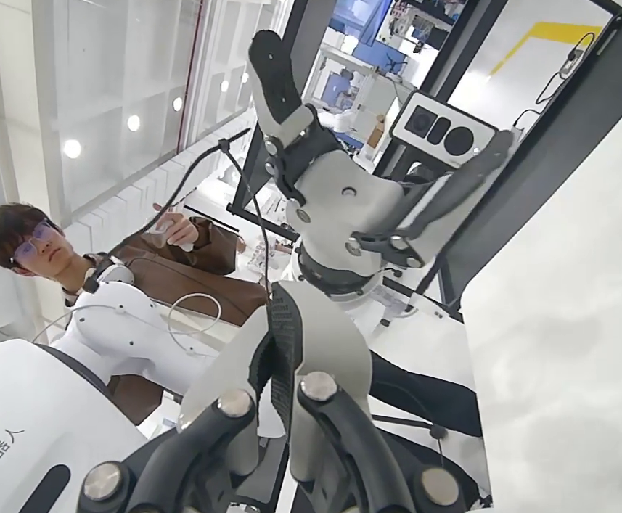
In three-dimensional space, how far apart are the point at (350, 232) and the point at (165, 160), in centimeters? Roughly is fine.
505 cm
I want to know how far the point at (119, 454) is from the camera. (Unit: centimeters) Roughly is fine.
33 cm
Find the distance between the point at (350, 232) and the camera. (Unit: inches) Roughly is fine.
8 in
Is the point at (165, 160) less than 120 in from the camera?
no
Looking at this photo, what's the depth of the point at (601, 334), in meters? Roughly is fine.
0.31 m
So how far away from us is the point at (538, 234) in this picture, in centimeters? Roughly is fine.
45 cm
